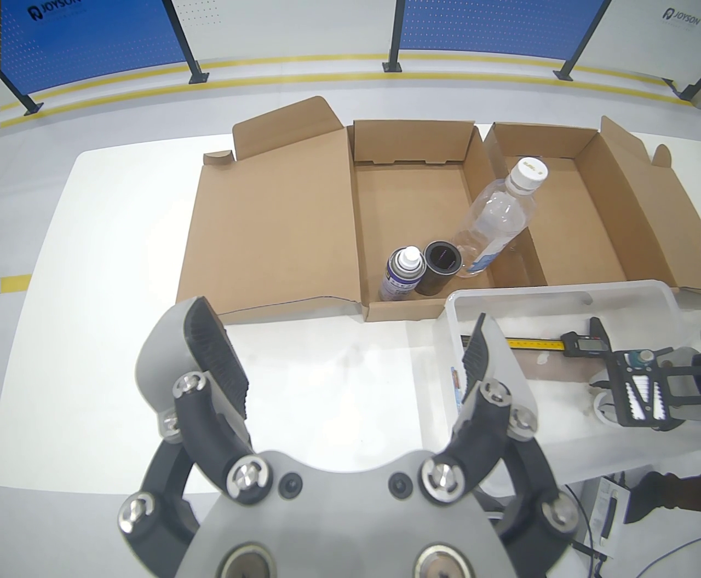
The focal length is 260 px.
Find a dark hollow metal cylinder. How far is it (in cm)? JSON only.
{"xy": [444, 261], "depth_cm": 34.1}
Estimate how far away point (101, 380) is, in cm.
34.2
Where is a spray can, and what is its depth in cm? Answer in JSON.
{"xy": [405, 270], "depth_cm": 29.2}
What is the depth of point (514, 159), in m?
0.49
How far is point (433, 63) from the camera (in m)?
1.95
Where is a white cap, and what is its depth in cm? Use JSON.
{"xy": [529, 173], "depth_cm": 23.6}
